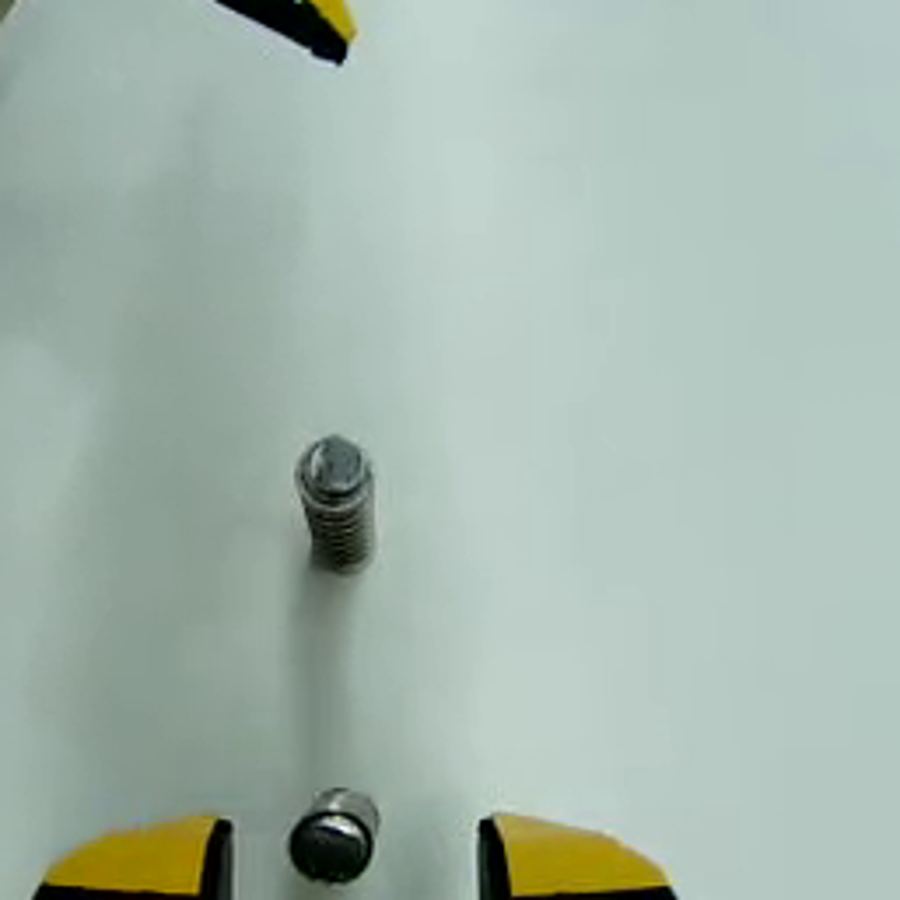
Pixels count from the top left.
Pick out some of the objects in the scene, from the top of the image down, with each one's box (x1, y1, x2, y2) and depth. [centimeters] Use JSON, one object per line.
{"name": "metal bolt", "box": [298, 434, 375, 574], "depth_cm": 14.8}
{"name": "metal bolt", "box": [287, 788, 382, 886], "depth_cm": 12.2}

